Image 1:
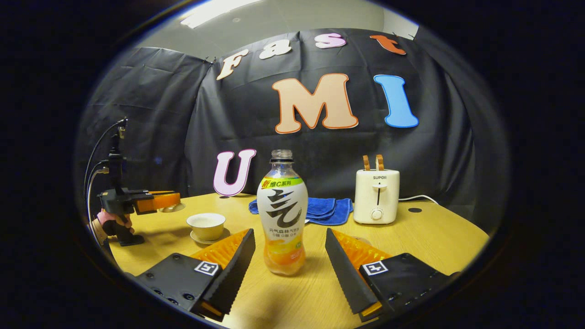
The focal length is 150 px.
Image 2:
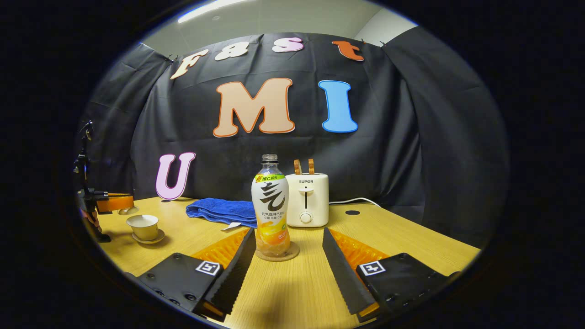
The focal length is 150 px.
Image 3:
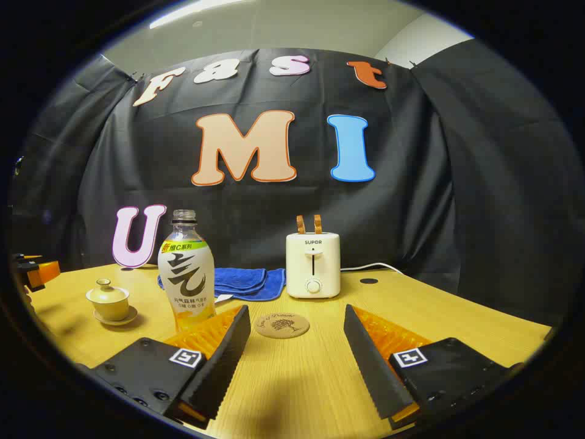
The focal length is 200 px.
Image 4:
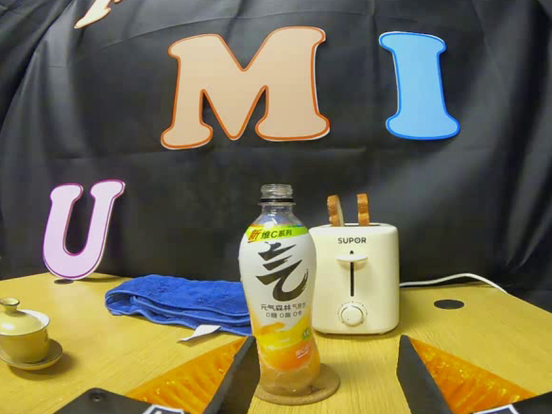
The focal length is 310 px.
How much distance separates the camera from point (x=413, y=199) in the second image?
58.7 cm

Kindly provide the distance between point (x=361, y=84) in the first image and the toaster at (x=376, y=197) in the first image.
67.7 cm

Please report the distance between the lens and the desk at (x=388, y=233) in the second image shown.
28.6 cm

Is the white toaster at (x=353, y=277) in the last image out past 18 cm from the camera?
yes

